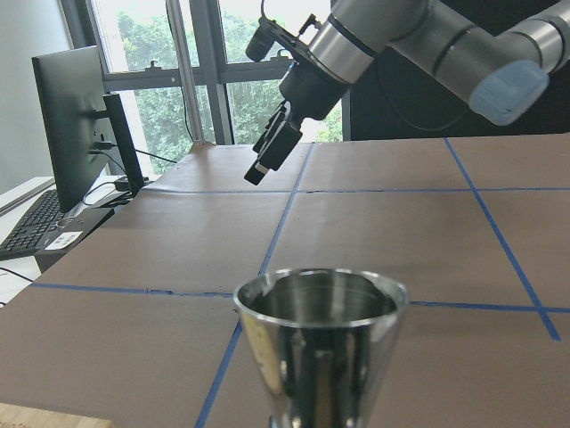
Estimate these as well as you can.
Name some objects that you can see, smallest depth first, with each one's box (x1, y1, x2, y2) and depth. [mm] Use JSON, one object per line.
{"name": "black computer monitor", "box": [32, 46, 143, 212], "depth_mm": 927}
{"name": "black keyboard", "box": [0, 189, 64, 260], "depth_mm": 1131}

